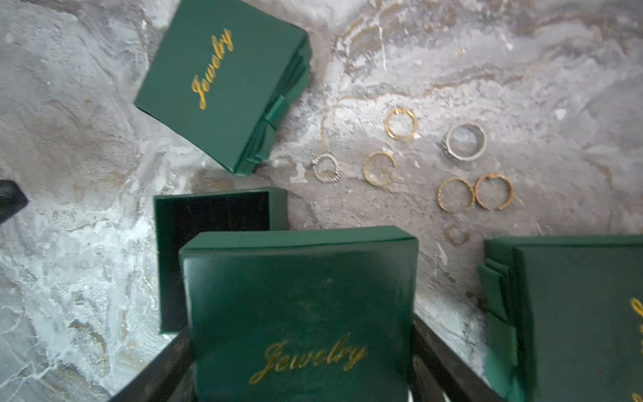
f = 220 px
Q: Is the marble less than 0.4 metres away from the gripper tips or not? Return JSON.
A: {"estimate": true}
Q: Does the end effector need a leftward or rightward shift to align with the dark green cardboard box @ x=242, y=210? Return JSON.
A: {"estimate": "left"}
Q: Would the dark green cardboard box @ x=242, y=210 remain out ahead of the end effector after it moves 0.04 metres forward? Return JSON.
A: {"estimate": true}
